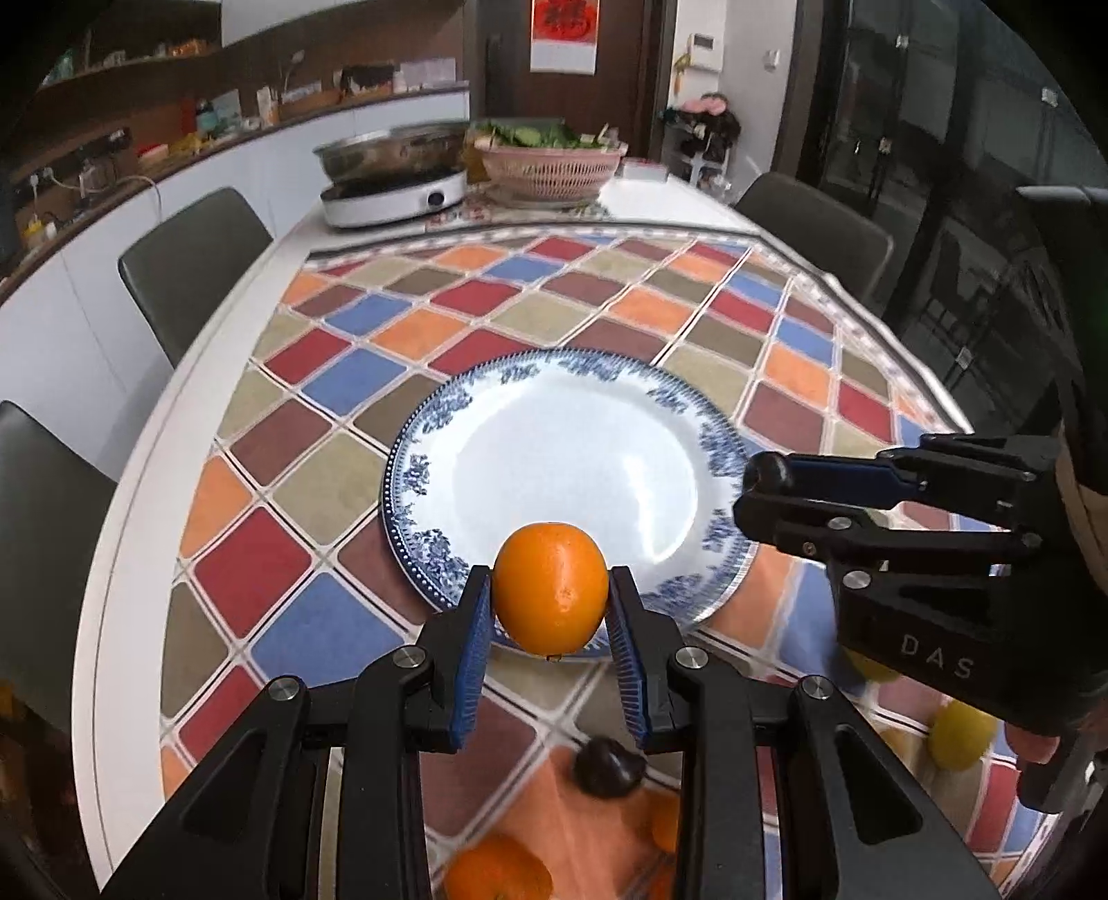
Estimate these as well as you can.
How does the bright orange fruit at [548, 570] compare with the blue-rimmed white plate at [597, 442] in distance from the camera? Answer farther or closer.

closer

So the gripper opens to 0.074 m. Is the bright orange fruit at [548, 570] narrow enough for it? (Y/N)

Y

